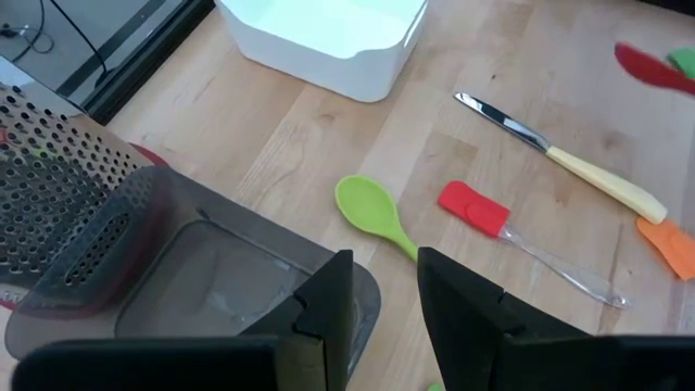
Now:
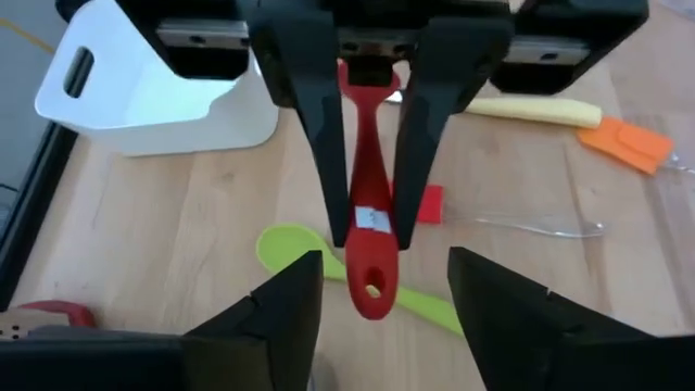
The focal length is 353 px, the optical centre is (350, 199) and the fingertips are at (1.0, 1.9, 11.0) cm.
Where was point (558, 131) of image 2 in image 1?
[621, 211]
